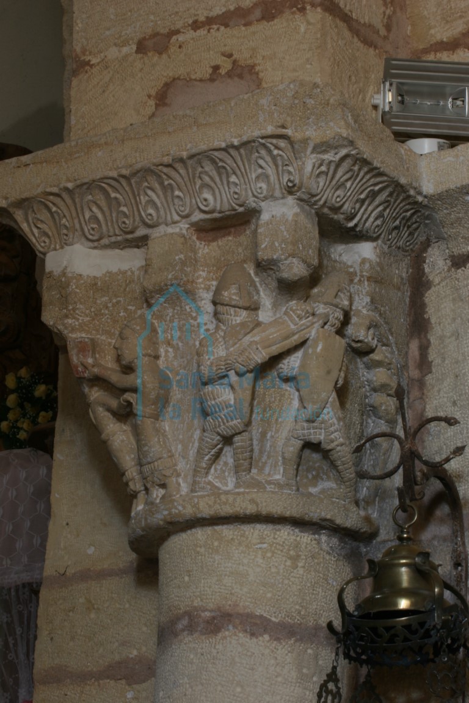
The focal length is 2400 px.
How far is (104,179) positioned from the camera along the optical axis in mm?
5449

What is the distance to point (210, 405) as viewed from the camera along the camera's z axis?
16.8 feet

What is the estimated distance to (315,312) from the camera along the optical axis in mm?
5238

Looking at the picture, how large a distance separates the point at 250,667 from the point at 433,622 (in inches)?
17.1

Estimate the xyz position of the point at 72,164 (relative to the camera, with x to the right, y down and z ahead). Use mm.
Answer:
(-375, -434, 5578)

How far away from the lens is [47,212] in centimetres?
571

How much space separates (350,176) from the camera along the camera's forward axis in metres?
5.21

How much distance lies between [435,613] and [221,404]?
0.75m

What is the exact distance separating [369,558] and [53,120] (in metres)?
5.09

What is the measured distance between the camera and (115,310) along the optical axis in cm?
562

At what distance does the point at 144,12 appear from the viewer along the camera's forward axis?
5863 mm

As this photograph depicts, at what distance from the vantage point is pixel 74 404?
641cm

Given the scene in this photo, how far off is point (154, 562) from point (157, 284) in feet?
2.64

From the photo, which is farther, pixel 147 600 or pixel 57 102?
pixel 57 102

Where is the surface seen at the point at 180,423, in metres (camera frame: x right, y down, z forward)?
(-0.12, 0.16, 5.32)

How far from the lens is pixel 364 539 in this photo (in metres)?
5.32

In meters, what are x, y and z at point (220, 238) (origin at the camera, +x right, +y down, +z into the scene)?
(-0.03, -0.25, 5.43)

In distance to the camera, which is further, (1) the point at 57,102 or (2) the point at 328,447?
(1) the point at 57,102

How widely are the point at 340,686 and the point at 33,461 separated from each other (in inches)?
129

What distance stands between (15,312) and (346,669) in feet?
15.1

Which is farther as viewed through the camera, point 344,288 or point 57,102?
point 57,102
